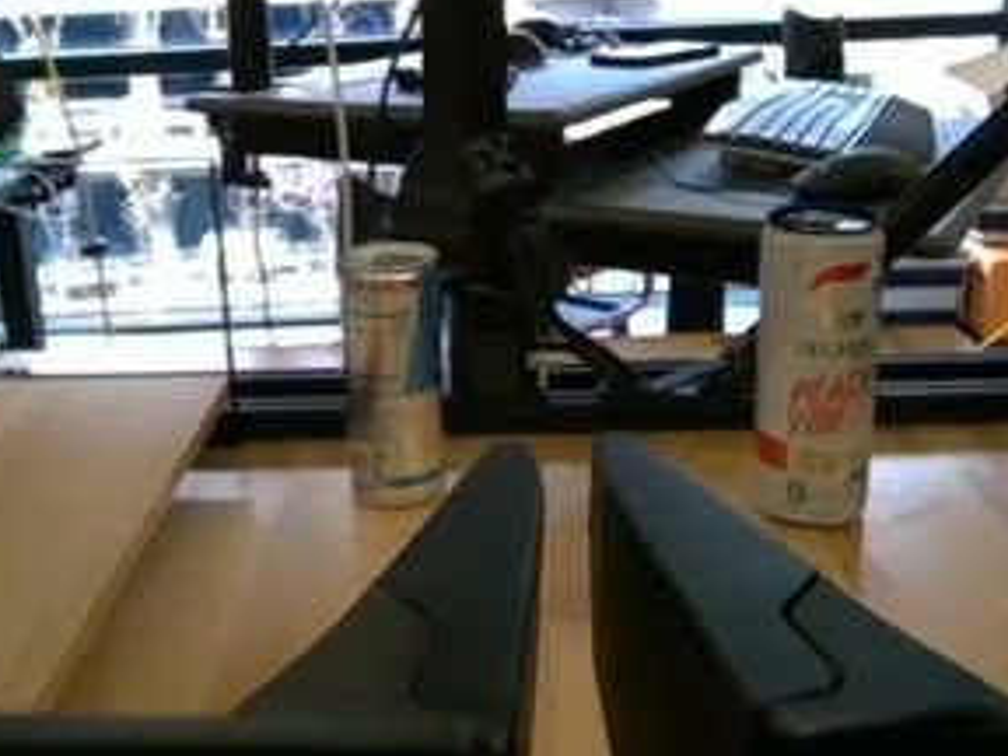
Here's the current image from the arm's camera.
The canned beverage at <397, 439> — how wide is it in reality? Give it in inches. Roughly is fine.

Approximately 2 in.

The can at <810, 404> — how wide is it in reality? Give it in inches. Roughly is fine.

Approximately 2 in.

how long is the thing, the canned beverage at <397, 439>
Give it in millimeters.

About 138 mm, I think.

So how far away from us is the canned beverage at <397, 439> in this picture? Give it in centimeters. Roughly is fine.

Maybe 60 cm.

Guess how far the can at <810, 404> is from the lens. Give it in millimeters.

It's about 548 mm away.

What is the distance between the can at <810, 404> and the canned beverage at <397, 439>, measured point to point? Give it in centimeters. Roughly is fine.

21 cm

